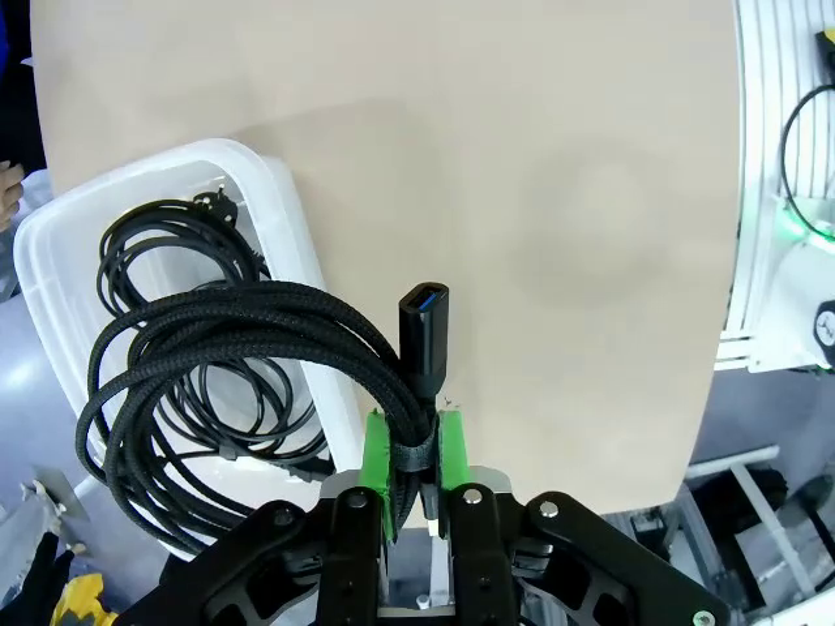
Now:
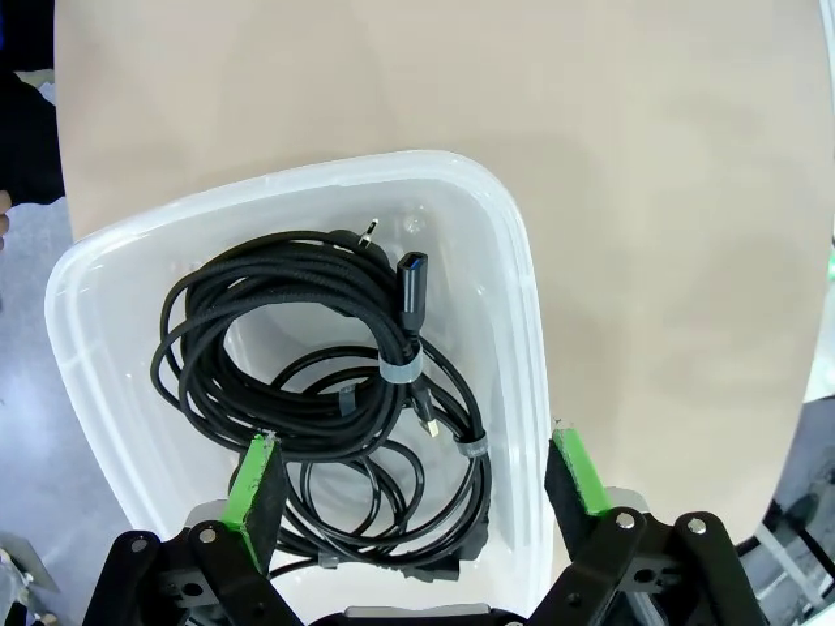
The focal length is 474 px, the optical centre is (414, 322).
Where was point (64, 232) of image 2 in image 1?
hidden
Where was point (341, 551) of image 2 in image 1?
[234, 444]
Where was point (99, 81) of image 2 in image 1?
[65, 88]
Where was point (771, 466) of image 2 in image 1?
[681, 429]
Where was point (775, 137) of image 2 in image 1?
[649, 83]
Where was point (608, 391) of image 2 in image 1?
[464, 328]
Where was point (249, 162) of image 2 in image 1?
[162, 142]
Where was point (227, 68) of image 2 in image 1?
[144, 74]
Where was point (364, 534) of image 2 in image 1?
[260, 434]
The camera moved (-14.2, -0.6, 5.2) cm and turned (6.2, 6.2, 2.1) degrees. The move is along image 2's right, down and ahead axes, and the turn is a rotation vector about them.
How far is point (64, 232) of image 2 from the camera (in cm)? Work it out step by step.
Match in image 1: hidden, so can't triangulate
Depth by eye ≈ 108.6 cm
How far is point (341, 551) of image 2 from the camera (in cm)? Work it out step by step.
Match in image 1: (234, 444)
Lens distortion: too large to triangulate
Depth by eye ≈ 30.2 cm
